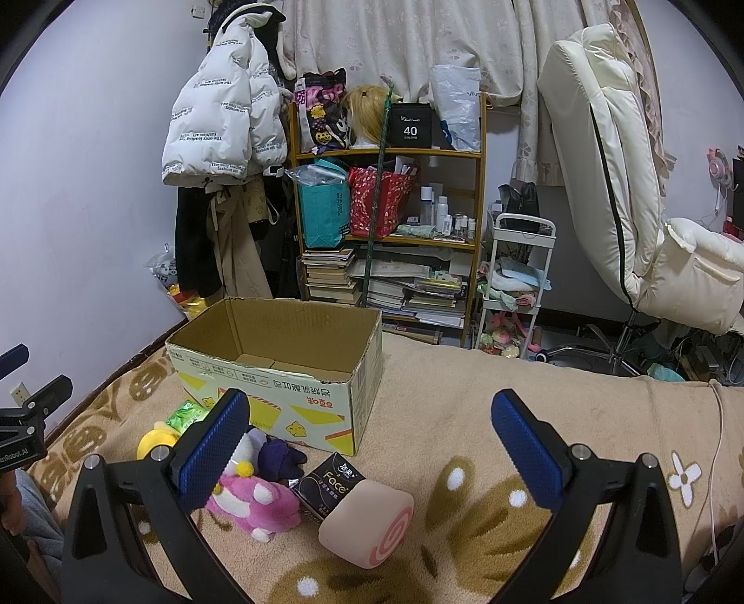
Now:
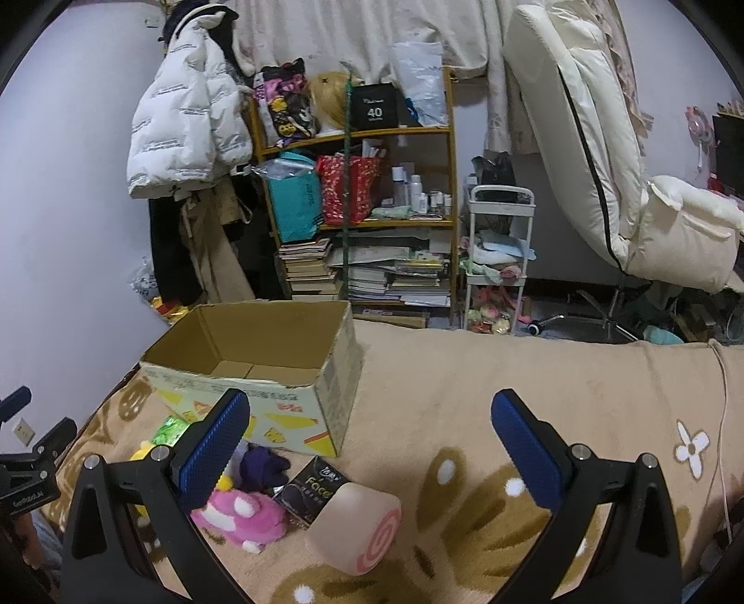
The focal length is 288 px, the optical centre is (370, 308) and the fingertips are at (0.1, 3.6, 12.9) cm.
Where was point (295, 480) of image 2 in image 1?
[313, 474]
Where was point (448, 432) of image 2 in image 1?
[459, 442]
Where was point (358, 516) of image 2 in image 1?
[376, 510]
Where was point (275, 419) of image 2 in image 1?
[301, 412]
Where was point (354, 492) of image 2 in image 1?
[373, 487]
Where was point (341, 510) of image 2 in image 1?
[359, 503]
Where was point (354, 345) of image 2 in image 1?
[379, 352]
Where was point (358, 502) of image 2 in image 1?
[376, 496]
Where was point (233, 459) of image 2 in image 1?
[252, 448]
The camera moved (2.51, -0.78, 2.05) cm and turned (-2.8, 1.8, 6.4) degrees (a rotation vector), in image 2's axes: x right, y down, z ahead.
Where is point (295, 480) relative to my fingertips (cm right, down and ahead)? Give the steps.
Match in image 1: (313, 474)
Lens distortion: too large to triangulate
Estimated depth ~ 23.4 cm
Right of the camera ~ -7.2 cm
Down from the camera ~ 16.6 cm
Offset = (right, down, depth) - fingertips = (-7.2, 16.6, 23.4) - (0.1, 3.6, 12.9) = (-7.3, 13.0, 10.5) cm
Between the fingers? no
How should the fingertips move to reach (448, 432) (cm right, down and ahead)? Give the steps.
Match in image 1: (459, 442)
Lens distortion: too large to triangulate
Estimated depth ~ 29.7 cm
Right of the camera ~ 8.9 cm
Down from the camera ~ 14.1 cm
Offset = (right, down, depth) - fingertips = (8.9, 14.1, 29.7) - (0.1, 3.6, 12.9) = (8.8, 10.5, 16.8) cm
Between the fingers? no
